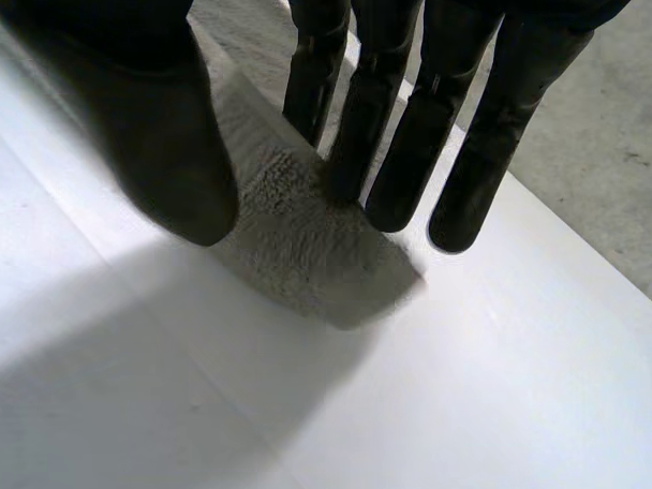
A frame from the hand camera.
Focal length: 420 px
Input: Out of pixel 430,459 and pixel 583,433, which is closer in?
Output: That would be pixel 430,459.
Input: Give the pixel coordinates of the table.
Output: 465,398
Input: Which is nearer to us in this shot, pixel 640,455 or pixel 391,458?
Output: The nearer one is pixel 391,458.
